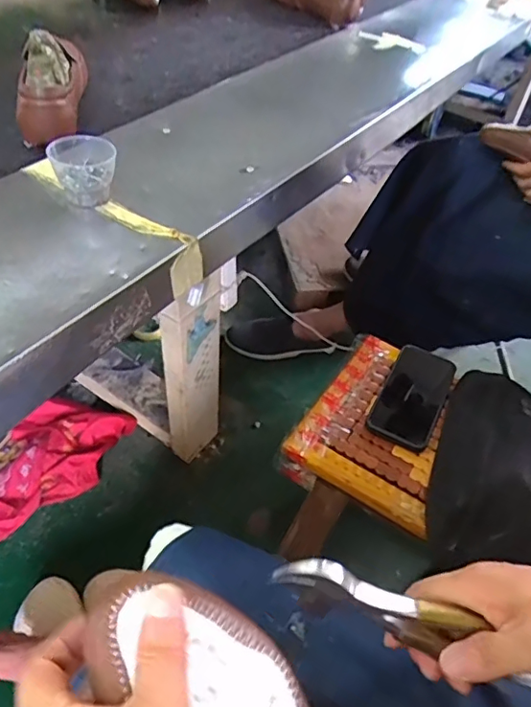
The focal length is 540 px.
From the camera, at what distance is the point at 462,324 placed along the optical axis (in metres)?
0.96

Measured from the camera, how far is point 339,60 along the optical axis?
0.91 m

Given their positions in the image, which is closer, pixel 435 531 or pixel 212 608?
pixel 212 608

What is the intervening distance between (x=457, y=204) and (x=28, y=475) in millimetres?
958

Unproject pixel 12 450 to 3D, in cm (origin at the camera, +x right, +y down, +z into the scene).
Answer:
(-52.8, 20.3, 112.2)

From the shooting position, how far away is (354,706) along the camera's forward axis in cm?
39.0

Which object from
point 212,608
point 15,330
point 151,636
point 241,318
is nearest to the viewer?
point 151,636

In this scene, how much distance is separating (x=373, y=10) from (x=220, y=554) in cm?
174.5

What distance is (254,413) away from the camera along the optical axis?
1.27m

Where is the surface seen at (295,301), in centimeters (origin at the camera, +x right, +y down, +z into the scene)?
(8.0, -13.9, 142.5)

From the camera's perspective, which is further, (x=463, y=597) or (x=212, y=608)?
(x=463, y=597)

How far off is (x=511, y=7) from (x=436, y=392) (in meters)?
0.95

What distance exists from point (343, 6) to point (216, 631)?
1190 millimetres

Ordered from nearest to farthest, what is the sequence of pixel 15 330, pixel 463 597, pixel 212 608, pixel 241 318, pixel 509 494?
pixel 212 608, pixel 463 597, pixel 15 330, pixel 509 494, pixel 241 318

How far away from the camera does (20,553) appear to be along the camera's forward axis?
100.5cm

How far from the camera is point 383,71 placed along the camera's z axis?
0.92 meters

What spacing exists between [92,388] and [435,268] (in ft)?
2.47

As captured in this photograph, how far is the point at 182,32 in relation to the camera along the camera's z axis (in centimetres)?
102.1

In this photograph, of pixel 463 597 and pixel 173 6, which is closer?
pixel 463 597

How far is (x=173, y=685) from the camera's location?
0.24m

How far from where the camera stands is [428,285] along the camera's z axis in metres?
0.95

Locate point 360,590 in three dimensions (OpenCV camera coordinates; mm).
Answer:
(61, 153, 346)

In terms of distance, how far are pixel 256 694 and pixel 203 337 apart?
2.083ft
